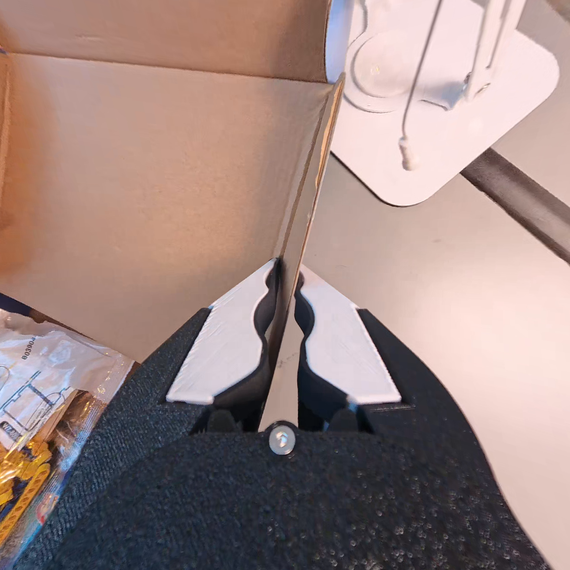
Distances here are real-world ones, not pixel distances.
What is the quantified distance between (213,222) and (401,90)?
20.4 cm

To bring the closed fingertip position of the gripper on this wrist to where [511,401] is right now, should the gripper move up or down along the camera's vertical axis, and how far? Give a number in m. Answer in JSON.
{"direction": "down", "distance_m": 0.103}

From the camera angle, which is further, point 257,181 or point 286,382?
point 286,382

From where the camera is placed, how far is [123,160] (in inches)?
6.99

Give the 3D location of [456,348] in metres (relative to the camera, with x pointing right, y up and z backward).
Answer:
(0.138, -0.052, -0.193)

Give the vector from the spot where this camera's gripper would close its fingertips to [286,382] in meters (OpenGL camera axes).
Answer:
(0.001, -0.105, -0.070)

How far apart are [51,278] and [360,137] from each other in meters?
0.306

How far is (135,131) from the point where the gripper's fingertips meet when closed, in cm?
14.4

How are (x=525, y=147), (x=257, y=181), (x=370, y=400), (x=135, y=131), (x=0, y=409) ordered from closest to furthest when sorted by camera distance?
(x=370, y=400) < (x=257, y=181) < (x=135, y=131) < (x=525, y=147) < (x=0, y=409)

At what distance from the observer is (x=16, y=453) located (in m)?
0.221

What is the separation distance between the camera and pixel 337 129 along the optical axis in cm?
22.5

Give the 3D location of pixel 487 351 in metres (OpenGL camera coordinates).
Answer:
(0.159, -0.052, -0.188)

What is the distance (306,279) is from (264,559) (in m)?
0.090

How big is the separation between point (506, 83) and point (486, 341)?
0.211 metres

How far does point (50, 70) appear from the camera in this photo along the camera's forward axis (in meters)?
0.185

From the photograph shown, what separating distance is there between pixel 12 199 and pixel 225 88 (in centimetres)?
22.7

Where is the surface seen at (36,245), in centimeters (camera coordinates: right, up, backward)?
(-22.2, 3.6, -21.4)

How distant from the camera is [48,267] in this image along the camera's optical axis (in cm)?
21.3

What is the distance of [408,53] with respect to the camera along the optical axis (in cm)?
21.1

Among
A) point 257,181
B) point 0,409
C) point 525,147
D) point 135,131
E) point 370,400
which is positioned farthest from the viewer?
point 0,409

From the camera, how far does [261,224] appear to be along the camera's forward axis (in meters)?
0.152

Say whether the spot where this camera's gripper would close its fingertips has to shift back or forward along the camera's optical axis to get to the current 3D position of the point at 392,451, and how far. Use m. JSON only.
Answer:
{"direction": "back", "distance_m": 0.103}

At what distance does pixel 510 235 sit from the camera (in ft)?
0.626

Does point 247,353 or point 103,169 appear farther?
point 103,169

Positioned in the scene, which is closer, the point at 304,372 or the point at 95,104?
the point at 304,372

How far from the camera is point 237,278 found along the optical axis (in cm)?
16.5

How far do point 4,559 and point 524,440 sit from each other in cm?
47.1
